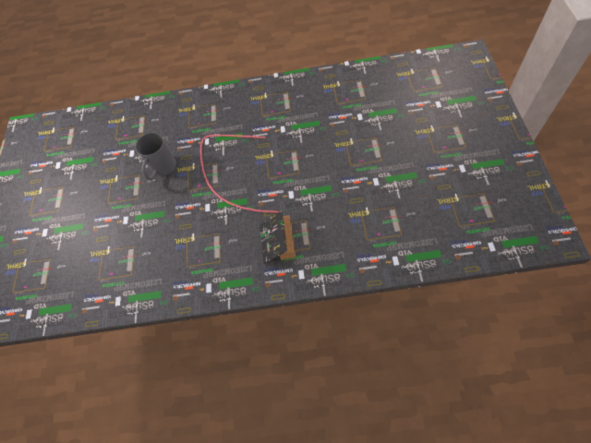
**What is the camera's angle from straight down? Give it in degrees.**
Approx. 28°

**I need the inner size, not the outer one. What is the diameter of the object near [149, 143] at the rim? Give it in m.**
Approx. 0.07 metres

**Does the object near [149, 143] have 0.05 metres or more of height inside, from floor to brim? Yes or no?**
Yes

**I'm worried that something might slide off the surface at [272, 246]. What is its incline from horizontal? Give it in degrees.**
Approx. 41°

